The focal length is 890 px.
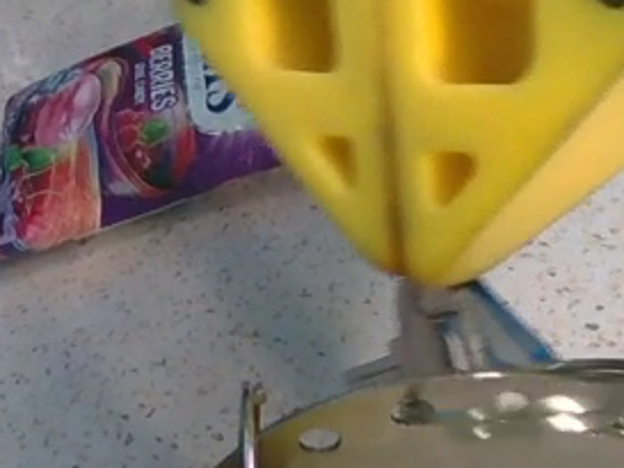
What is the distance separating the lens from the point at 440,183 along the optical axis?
86 mm

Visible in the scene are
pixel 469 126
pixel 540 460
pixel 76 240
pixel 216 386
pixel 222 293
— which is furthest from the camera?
pixel 76 240

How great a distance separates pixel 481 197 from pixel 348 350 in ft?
0.724

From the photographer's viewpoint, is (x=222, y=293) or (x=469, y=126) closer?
(x=469, y=126)

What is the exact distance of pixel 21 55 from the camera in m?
0.517

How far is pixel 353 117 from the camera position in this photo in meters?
0.087

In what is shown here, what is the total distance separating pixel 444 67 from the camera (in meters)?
0.082

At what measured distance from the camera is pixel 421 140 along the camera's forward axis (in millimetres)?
84

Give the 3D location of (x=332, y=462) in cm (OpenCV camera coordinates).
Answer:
(0.2, 2.5, 9.9)

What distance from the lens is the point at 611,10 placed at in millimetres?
70

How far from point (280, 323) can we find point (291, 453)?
0.722ft

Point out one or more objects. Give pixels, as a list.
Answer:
- thin grey metal keyring [243,462]

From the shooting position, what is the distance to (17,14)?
0.554 meters

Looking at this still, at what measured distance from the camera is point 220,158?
0.356m

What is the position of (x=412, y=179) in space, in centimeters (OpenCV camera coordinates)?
(0.9, -0.5, 8.6)

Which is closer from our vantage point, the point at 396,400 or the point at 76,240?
the point at 396,400
